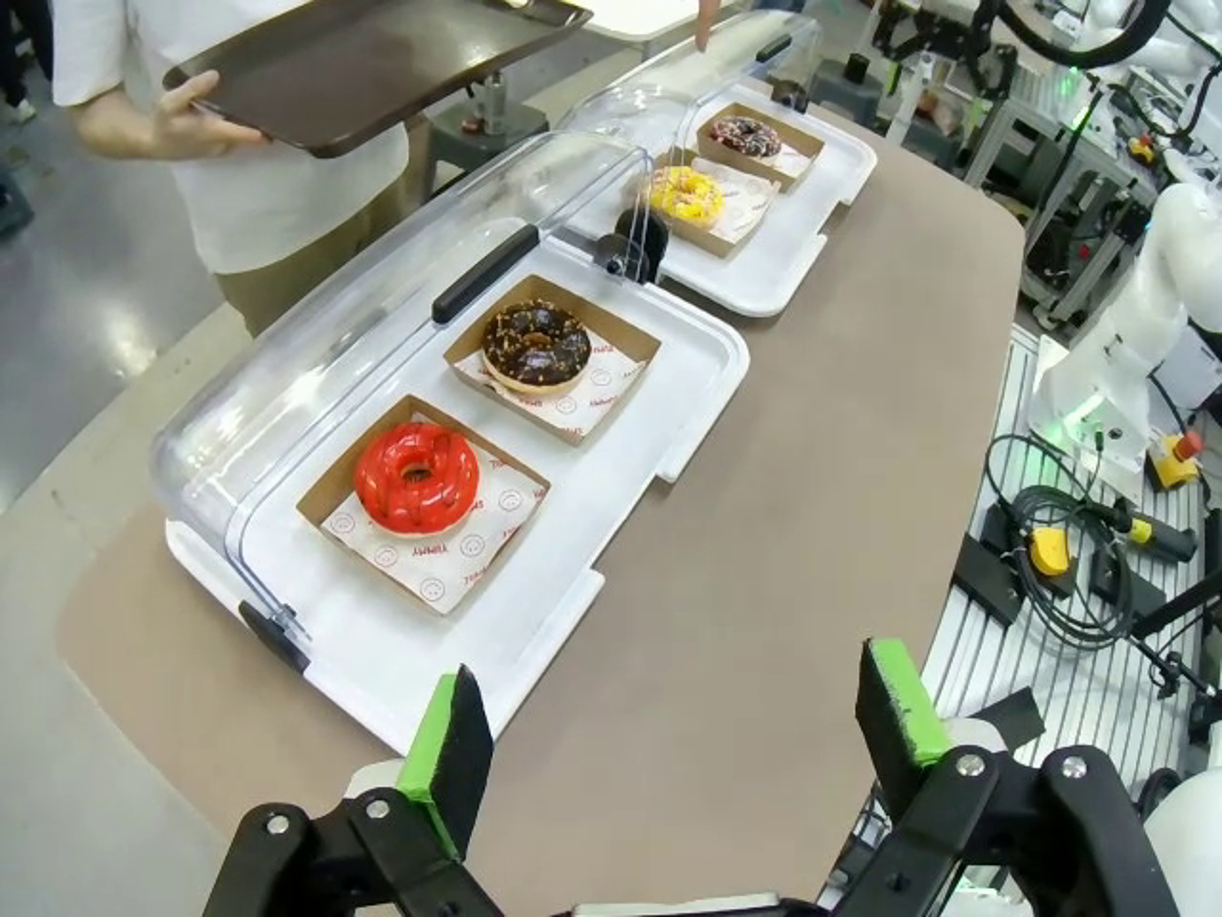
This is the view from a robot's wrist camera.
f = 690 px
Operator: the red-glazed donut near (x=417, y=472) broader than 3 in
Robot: yes
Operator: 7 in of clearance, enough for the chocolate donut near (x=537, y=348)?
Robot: yes
